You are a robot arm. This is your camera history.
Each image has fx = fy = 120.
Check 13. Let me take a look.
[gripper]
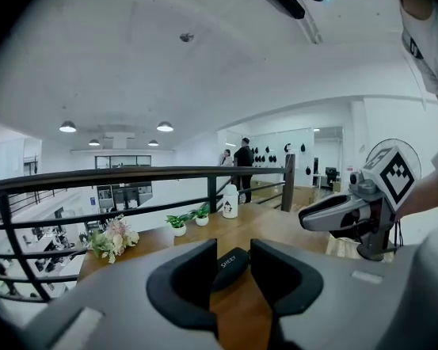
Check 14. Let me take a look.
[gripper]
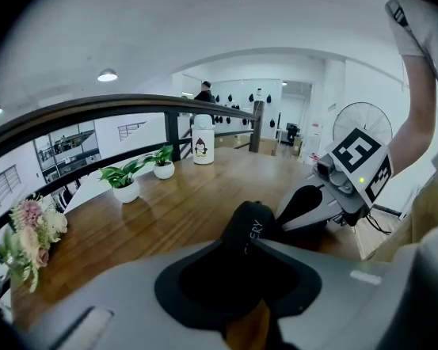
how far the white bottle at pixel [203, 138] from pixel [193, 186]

19.1 centimetres

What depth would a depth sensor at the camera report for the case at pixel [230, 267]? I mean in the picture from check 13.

23.8 centimetres

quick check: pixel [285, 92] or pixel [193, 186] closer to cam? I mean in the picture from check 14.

pixel [193, 186]

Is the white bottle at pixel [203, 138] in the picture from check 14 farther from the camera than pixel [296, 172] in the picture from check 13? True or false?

false

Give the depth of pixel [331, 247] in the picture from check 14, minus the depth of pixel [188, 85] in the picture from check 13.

-273.8 centimetres

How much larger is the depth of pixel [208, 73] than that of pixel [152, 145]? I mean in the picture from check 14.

297.2 centimetres

